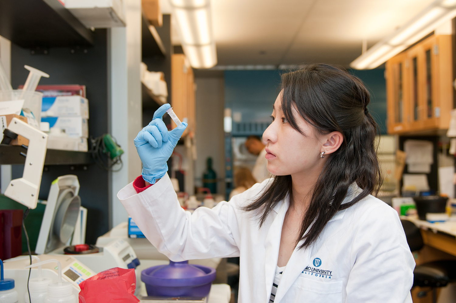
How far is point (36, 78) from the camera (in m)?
1.248
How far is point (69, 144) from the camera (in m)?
1.371
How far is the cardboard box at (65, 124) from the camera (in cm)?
151.6
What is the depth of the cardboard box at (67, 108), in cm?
152.1
